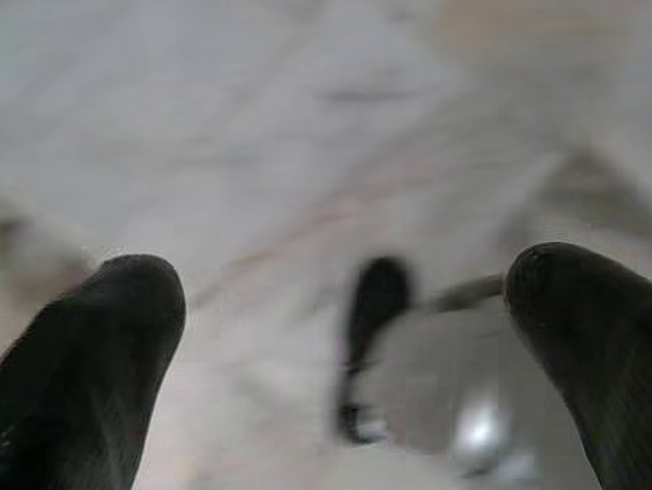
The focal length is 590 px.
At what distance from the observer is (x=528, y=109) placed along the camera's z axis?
0.741 metres

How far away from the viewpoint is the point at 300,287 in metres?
0.647

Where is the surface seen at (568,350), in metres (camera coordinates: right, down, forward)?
(0.036, 0.015, 0.087)

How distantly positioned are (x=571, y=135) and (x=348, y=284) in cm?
35.1

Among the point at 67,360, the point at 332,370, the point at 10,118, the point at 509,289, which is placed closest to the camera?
the point at 67,360

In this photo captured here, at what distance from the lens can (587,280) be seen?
8.7cm

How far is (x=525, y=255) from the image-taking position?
0.344ft

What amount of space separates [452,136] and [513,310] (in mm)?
643

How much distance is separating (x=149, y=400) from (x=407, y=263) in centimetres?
58.3

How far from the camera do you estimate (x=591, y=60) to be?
75.8 centimetres

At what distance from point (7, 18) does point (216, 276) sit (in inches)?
18.55

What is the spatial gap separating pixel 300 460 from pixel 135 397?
23.46 inches

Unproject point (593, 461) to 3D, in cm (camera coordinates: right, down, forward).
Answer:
(3.6, 2.9, 7.9)

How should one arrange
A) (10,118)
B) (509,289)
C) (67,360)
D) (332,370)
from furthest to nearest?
(10,118)
(332,370)
(509,289)
(67,360)

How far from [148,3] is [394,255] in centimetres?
46.1

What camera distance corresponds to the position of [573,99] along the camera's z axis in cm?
74.9

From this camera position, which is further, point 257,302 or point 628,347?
point 257,302

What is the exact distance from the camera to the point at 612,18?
0.765 m

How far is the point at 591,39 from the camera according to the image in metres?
0.760

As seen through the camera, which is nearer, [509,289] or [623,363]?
[623,363]

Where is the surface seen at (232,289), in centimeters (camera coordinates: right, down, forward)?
(-10.4, 4.9, 64.8)

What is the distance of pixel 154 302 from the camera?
0.288 ft
